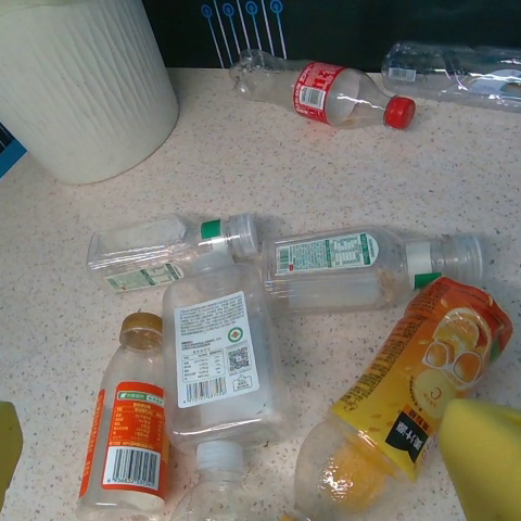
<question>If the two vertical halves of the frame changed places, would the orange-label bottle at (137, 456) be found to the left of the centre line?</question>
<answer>no</answer>
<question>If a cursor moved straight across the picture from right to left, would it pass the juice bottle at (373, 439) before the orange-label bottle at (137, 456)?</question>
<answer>yes</answer>
